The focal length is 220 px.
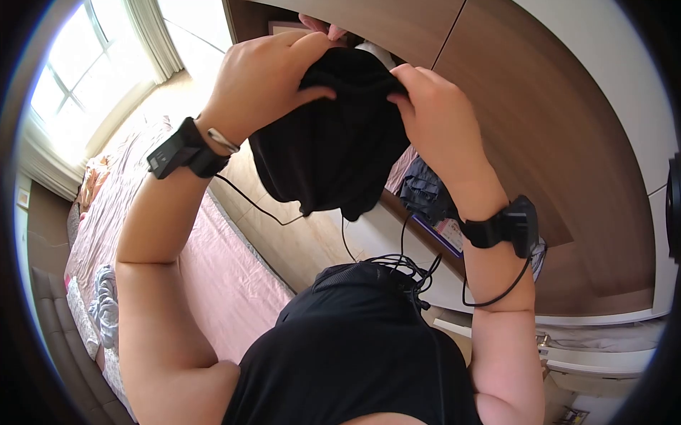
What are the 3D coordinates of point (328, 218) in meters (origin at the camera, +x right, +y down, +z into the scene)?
(-0.086, 0.044, 1.560)

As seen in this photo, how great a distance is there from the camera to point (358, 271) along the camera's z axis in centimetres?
47.0

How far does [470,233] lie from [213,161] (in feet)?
0.987

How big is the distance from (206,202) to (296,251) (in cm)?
71.1

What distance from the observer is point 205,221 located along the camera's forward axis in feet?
3.299

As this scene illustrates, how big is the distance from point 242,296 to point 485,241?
101.2 cm

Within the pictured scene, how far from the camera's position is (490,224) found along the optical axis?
0.202 meters

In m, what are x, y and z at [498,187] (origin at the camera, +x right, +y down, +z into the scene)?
(0.173, -0.027, 0.194)

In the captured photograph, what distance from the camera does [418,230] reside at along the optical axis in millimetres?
731

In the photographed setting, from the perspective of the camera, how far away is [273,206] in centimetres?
158.8

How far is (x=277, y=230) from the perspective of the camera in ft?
4.921

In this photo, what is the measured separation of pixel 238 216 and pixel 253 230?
0.182 m

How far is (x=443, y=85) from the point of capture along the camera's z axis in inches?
6.79

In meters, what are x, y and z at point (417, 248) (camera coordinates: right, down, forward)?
(0.643, 0.305, 1.759)

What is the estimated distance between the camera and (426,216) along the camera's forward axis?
68.8cm

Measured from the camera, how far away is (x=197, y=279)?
916mm
